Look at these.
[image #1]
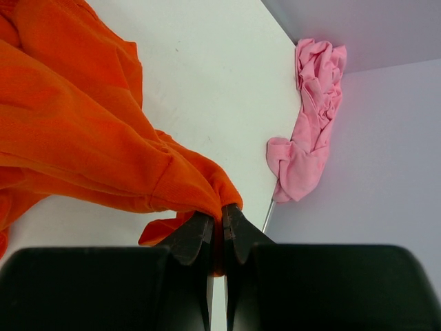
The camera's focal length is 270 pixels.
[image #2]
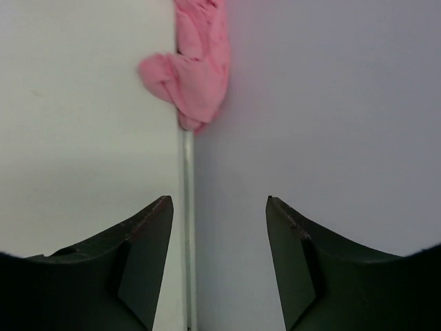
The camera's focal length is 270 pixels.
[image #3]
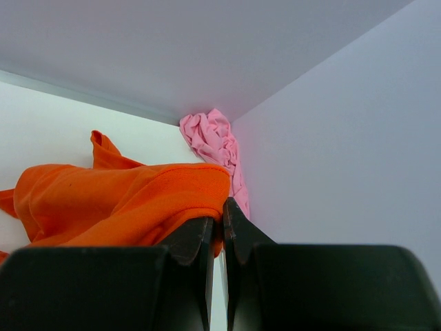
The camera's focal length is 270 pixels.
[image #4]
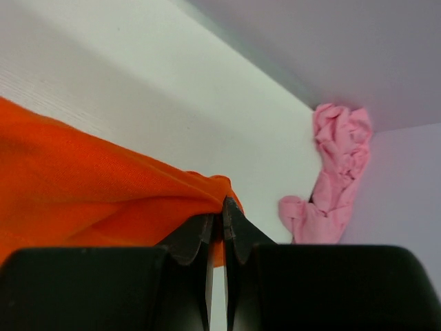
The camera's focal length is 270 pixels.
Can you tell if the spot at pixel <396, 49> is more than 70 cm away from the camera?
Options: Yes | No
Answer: No
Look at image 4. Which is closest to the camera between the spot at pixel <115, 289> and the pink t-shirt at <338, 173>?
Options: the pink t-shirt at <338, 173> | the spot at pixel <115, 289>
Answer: the spot at pixel <115, 289>
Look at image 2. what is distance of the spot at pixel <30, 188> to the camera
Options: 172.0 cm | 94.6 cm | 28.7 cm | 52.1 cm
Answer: 28.7 cm
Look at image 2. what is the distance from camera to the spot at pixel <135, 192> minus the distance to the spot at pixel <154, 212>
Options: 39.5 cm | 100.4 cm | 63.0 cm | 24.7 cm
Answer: 24.7 cm
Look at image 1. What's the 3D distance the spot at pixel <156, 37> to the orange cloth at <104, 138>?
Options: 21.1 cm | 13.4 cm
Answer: 21.1 cm
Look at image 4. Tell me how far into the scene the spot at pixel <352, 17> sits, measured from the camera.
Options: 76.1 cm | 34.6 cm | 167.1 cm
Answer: 34.6 cm
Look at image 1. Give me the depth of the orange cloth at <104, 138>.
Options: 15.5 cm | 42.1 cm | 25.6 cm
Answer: 15.5 cm
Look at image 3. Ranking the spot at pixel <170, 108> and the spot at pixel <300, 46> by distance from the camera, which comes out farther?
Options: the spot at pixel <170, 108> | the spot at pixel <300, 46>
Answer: the spot at pixel <170, 108>
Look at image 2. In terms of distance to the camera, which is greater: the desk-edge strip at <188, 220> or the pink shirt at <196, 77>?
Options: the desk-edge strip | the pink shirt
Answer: the desk-edge strip
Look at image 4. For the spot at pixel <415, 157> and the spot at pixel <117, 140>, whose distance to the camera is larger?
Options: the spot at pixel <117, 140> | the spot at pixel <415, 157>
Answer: the spot at pixel <415, 157>
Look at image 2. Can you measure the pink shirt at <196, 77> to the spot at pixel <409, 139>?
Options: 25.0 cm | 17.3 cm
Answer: 25.0 cm
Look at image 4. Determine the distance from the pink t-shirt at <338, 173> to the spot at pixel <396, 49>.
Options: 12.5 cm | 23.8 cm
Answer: 23.8 cm
